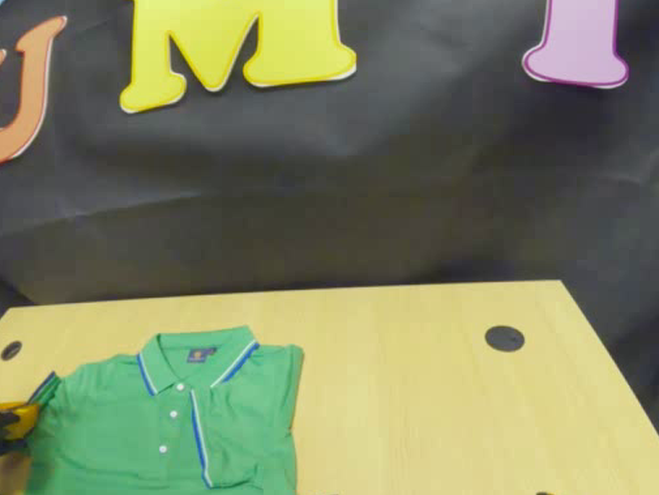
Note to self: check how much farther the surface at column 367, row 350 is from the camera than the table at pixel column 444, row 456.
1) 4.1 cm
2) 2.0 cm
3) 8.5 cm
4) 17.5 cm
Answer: 4)
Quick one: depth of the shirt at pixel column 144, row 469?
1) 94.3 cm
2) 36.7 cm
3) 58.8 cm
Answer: 2)
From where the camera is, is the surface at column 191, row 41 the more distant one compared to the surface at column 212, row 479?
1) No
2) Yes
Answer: 2)
